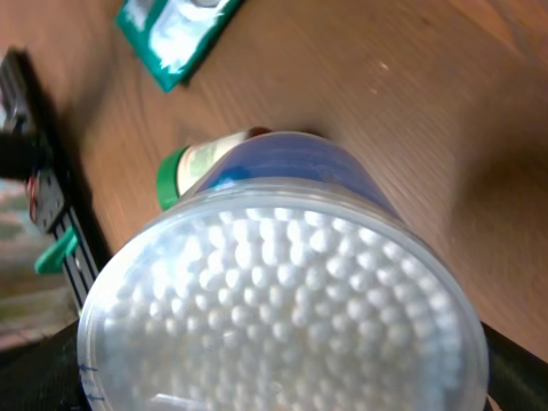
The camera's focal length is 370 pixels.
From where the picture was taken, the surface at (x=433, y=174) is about 231 mm away.
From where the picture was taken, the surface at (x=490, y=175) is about 214 mm away.
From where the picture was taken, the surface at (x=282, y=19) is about 296 mm away.
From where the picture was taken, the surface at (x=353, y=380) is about 73 mm away.
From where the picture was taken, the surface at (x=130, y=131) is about 400 mm away.
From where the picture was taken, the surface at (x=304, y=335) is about 72 mm away.
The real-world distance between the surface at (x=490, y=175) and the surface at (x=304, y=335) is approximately 190 mm.
